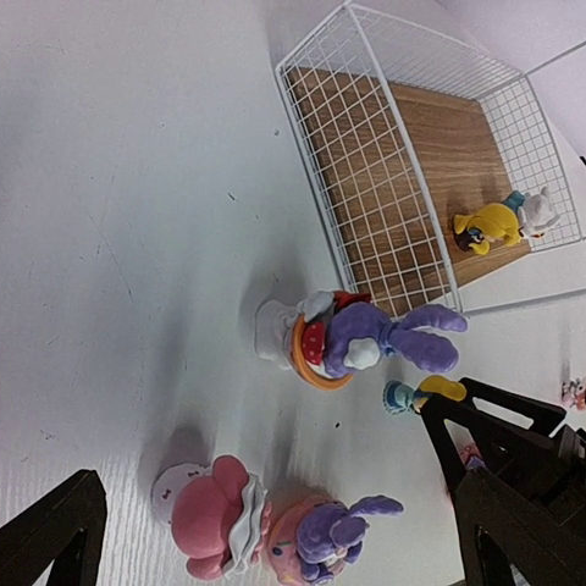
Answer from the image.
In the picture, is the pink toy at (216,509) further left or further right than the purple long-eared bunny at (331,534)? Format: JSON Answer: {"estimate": "left"}
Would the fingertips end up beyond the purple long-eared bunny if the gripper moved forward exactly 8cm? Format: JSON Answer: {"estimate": true}
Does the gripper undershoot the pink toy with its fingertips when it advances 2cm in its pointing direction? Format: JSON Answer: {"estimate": true}
